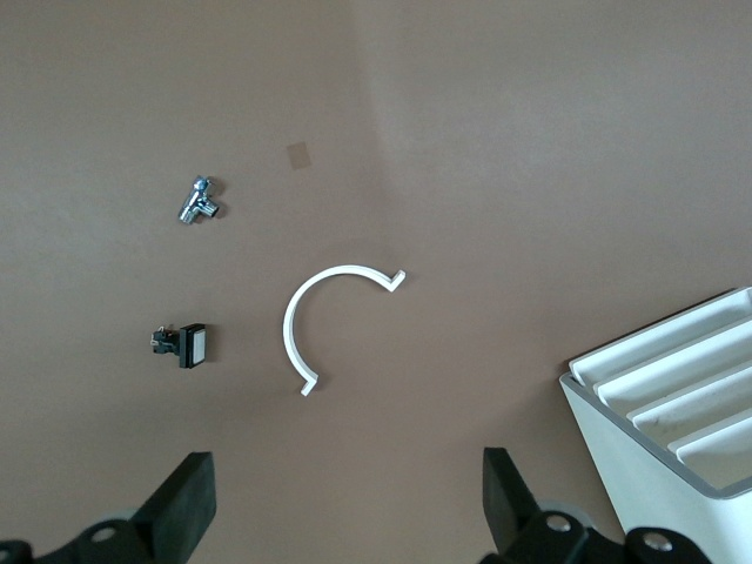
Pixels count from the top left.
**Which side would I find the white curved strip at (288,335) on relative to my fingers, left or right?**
The answer is left.

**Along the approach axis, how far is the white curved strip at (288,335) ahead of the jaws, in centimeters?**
Roughly 40.3 cm ahead of the tips.

